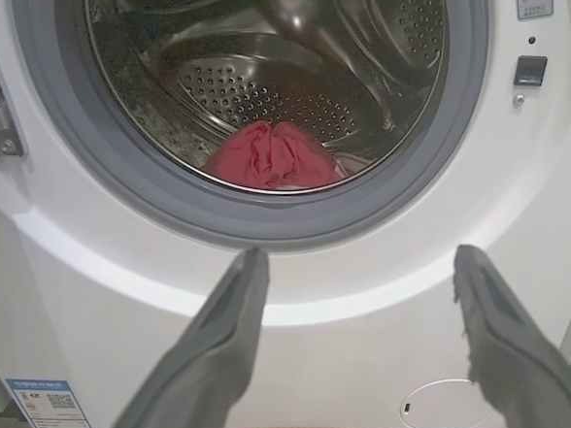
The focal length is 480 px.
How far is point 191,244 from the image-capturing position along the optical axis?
0.460 metres

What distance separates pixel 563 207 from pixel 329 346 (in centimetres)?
27.0

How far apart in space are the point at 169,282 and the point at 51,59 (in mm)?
220

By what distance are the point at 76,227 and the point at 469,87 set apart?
35.7cm

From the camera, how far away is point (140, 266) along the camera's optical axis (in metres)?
0.478

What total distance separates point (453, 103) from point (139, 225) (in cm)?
29.2

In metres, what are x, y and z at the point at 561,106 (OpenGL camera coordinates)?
(0.211, 0.083, -0.333)

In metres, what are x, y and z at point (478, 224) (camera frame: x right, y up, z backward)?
(0.173, -0.011, -0.407)

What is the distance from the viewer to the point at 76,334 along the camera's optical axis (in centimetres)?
51.8

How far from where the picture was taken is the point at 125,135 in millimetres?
455

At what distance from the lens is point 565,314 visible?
0.445m

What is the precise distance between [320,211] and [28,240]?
251 millimetres

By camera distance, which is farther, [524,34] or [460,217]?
[460,217]

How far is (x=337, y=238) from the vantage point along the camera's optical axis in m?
0.439

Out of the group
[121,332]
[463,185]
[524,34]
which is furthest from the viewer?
[121,332]

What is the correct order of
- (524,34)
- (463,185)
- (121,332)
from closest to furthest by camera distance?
(524,34) → (463,185) → (121,332)

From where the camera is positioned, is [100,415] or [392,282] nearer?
[392,282]

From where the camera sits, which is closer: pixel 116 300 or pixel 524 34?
pixel 524 34

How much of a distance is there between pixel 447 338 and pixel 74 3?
441mm

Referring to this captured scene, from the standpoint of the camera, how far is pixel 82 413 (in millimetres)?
607

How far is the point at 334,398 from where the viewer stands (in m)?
0.552

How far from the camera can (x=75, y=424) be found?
0.624m

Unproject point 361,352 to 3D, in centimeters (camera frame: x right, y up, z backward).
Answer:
(8.1, -14.8, -50.0)
